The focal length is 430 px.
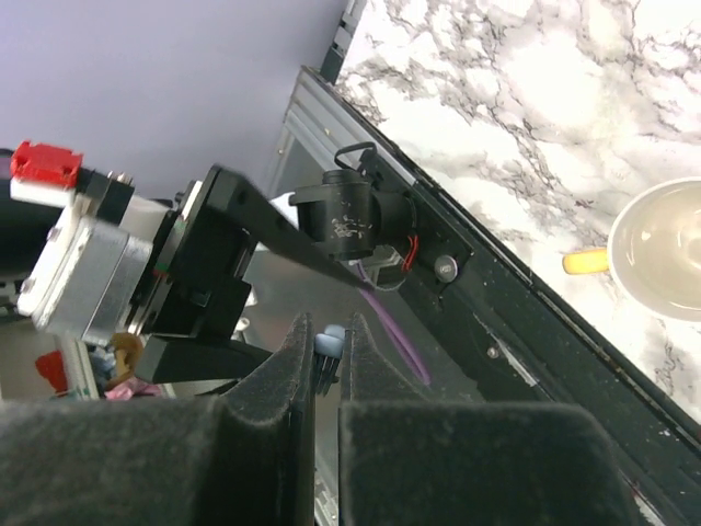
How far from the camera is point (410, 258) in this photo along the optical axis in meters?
0.506

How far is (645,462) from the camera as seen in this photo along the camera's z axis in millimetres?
350

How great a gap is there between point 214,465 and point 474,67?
1.513ft

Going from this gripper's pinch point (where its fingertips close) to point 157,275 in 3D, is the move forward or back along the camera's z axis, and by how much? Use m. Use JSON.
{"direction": "forward", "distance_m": 0.056}

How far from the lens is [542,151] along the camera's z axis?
0.385m

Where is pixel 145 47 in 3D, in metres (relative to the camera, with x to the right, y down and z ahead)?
(-0.246, -0.258, 0.501)

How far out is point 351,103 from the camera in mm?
570

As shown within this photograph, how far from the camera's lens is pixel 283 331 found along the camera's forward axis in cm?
75.8

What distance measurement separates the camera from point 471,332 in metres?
0.462

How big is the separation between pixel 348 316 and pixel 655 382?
36.8 cm

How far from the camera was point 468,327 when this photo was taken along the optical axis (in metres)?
0.464

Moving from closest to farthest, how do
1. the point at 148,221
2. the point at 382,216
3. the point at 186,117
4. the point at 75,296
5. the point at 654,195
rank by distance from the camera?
1. the point at 75,296
2. the point at 148,221
3. the point at 654,195
4. the point at 382,216
5. the point at 186,117

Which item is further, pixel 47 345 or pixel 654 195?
pixel 47 345

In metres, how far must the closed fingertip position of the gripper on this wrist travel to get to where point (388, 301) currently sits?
0.407

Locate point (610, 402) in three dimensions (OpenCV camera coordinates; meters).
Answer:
(0.221, 0.118, 0.366)

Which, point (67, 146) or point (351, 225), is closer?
point (351, 225)

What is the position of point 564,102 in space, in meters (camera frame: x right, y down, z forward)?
(0.181, -0.141, 0.366)

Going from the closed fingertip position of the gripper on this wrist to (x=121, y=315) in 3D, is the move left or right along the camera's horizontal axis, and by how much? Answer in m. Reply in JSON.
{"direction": "left", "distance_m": 0.081}

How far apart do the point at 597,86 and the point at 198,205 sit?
328 millimetres

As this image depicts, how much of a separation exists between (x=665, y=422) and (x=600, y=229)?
0.531 feet

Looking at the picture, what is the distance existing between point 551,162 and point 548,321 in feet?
0.478

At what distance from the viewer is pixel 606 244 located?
35.5 cm

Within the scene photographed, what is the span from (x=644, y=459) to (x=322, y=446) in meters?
0.482

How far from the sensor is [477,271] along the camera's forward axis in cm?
45.0

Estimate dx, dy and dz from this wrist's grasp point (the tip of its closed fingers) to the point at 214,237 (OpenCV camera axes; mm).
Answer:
(-66, -34, 71)

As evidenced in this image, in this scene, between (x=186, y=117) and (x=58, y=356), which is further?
(x=58, y=356)

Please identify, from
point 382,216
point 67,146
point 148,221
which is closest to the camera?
point 148,221
